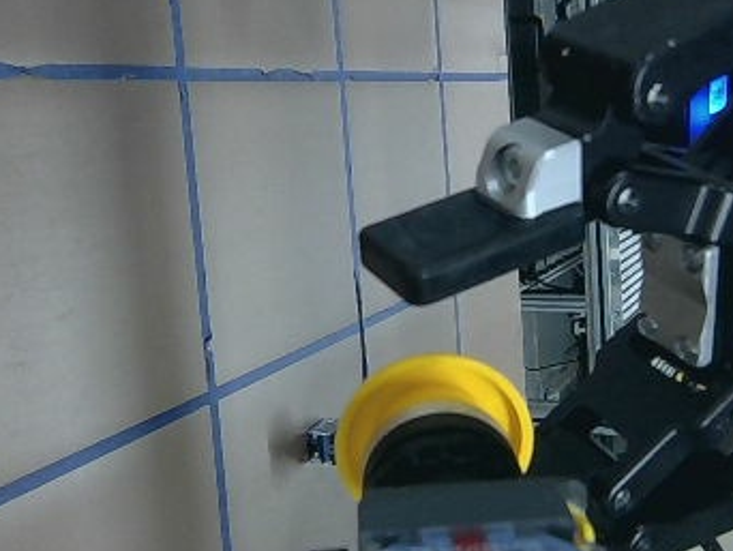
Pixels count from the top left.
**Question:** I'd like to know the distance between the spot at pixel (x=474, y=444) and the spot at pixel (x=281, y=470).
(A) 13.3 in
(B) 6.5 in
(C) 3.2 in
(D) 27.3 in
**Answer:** (D) 27.3 in

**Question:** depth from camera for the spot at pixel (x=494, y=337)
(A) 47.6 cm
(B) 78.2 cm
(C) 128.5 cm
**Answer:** (C) 128.5 cm

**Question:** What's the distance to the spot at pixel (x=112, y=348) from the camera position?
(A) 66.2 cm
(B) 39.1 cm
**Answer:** (A) 66.2 cm

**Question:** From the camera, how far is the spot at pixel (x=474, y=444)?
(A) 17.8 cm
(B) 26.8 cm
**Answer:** (A) 17.8 cm

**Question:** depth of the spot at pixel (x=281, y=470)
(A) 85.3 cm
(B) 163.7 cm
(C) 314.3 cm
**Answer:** (A) 85.3 cm

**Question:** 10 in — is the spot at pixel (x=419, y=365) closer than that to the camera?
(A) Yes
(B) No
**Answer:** (A) Yes

